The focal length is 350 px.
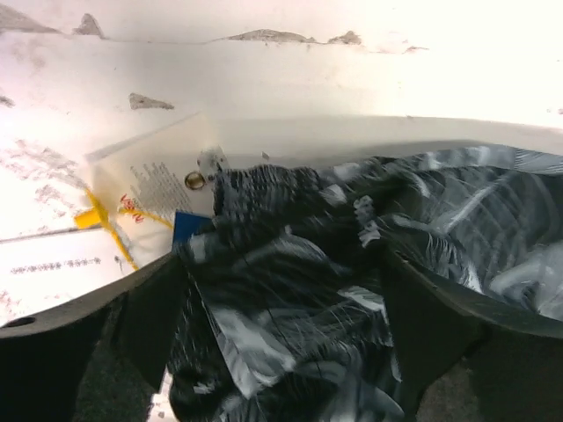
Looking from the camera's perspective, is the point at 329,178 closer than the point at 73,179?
Yes

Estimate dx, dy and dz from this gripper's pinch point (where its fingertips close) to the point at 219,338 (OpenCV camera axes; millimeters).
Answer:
(-28, 36, 1)

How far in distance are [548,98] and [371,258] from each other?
10.4cm

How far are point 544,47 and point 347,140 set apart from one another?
0.086 metres

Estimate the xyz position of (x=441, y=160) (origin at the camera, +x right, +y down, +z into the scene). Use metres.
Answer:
(0.066, -0.022, 0.146)

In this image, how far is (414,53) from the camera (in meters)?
0.142

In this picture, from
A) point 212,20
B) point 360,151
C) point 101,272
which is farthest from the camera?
point 101,272

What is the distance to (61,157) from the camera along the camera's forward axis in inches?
6.97

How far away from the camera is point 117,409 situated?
8.7 centimetres

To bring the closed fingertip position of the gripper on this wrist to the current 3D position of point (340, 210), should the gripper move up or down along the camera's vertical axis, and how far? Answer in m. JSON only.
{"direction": "up", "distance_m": 0.019}

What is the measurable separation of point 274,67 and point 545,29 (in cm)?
10.9

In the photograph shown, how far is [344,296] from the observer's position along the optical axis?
0.147 metres

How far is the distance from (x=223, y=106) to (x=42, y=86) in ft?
0.279

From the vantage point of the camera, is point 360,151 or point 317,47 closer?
point 317,47

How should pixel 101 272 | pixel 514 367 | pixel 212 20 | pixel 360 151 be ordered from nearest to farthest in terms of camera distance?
pixel 514 367 → pixel 212 20 → pixel 360 151 → pixel 101 272

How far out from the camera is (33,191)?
0.189m

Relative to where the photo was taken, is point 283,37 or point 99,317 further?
point 283,37

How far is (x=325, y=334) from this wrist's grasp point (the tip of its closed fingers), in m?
0.041

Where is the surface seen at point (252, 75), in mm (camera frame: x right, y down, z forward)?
(-15, -60, 151)

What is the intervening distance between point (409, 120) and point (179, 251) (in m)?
0.116

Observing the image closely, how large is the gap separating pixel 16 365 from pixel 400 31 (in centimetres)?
15.7

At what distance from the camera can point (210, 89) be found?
6.10 inches

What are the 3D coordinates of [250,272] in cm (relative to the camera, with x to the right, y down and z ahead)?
(-1.5, 2.5, 14.4)

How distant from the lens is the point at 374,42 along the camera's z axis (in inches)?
5.56

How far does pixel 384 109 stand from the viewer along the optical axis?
6.10 inches

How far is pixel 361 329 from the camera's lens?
0.510 ft

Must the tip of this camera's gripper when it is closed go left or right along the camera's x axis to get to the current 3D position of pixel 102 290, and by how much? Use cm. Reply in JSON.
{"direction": "left", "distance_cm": 5.1}
